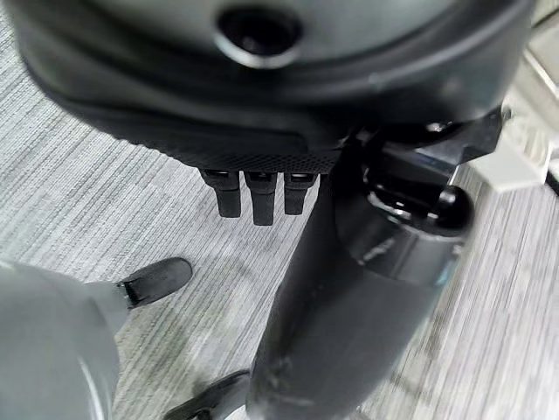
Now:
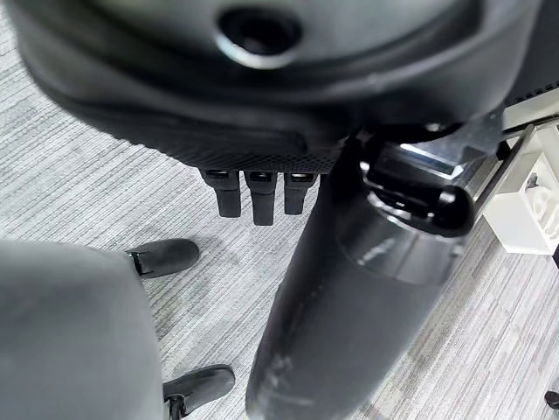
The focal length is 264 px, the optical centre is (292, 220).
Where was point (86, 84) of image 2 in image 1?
on the gripper
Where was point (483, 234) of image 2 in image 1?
[472, 180]
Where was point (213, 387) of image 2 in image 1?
[237, 394]
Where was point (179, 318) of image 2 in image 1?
[188, 335]
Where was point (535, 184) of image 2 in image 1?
[512, 117]
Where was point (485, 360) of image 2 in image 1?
[504, 303]
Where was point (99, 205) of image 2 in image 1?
[81, 244]
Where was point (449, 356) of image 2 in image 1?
[467, 308]
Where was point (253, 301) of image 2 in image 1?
[258, 301]
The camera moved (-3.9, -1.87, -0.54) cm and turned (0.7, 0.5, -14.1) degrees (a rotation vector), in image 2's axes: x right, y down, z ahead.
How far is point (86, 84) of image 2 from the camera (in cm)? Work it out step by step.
In image 1: it moves with the camera, so can't triangulate
Depth ≈ 4.9 cm
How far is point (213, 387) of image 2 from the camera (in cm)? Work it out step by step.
In image 1: (237, 394)
Lens distortion: small
Without the rotation = (237, 394) rotated by (-0.7, -0.5, 14.1) degrees = (193, 380)
Disparity in x = 193 − 213 = -20 px
Pixels from centre = 193 − 292 = -99 px
Depth = (focal length × move right − pixels from centre × move ahead) ÷ disparity = (264 × (-3.9) − (-99) × (-0.54)) ÷ (-20) = (-1029.6 − 53.46) ÷ (-20) = -1083.06 ÷ (-20) = 54.2 cm
